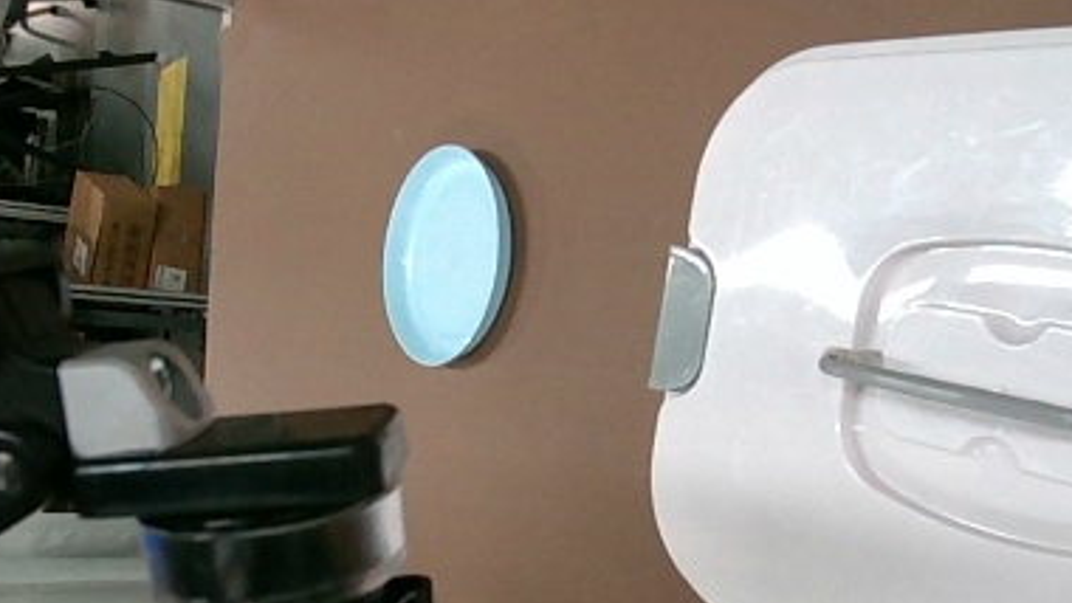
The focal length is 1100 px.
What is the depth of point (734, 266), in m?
0.482
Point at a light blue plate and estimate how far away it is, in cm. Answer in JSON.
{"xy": [449, 215], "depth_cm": 96.1}
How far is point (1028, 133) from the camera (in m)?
0.373
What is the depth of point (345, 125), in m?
1.141
